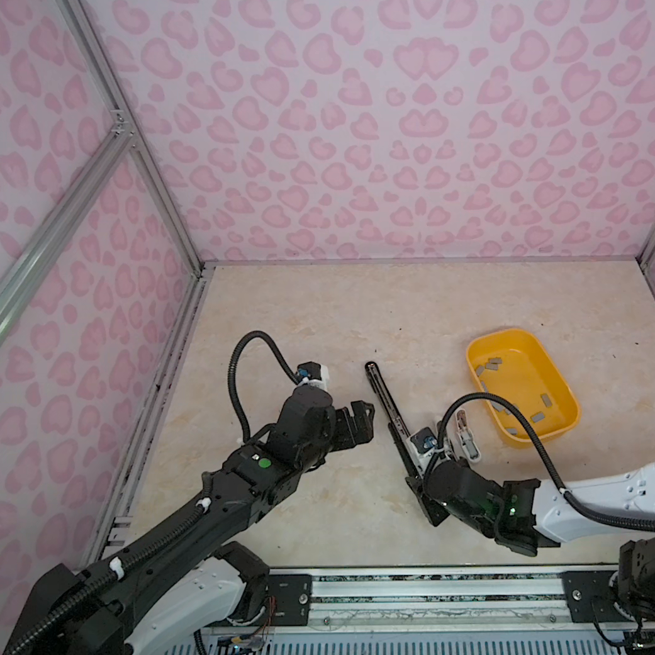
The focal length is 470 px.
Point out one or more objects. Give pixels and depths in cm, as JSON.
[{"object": "aluminium mounting rail", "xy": [523, 610], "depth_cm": 73.7}]
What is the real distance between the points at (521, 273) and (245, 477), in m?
0.866
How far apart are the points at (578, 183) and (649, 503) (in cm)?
80.4
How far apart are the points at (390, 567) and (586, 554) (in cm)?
33.2
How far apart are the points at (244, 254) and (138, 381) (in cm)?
41.0
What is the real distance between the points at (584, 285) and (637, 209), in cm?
22.3
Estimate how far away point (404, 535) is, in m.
0.815
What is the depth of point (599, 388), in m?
0.997
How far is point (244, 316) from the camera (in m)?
1.129
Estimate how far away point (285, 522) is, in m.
0.835
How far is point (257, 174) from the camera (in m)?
1.072
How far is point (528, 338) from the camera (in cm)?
100.3
